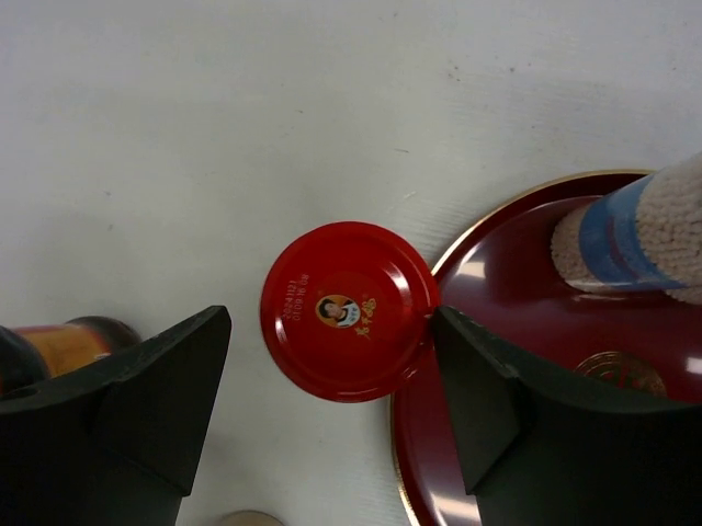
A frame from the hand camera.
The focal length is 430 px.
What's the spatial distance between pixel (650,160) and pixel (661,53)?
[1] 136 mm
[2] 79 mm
2
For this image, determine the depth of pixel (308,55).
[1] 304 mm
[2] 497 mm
1
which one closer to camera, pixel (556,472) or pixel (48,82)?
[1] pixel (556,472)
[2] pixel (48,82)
1
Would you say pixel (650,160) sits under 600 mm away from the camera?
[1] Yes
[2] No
1
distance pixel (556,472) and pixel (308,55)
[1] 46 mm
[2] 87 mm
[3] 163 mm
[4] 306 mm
4
